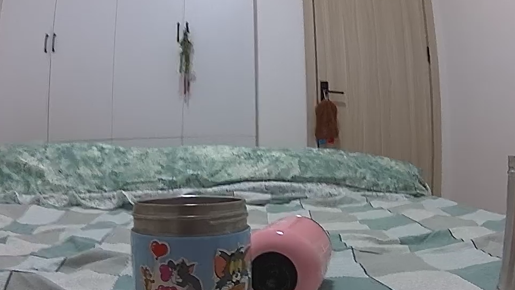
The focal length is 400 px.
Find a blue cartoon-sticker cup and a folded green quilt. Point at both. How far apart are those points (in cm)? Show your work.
Blue cartoon-sticker cup: pixel (191, 284), depth ≈ 24.0 cm
Folded green quilt: pixel (182, 169), depth ≈ 119.4 cm
Offset across the image ≈ 19.2 cm
Depth offset = 119.4 - 24.0 = 95.4 cm
Distance = √(offset across the image² + depth offset²) = √(19.2² + 95.4²) = 97.3 cm
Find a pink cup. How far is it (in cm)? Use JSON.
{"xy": [289, 266], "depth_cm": 35.4}
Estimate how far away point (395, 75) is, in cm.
235.5
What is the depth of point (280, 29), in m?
2.298
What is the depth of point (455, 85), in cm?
222.0
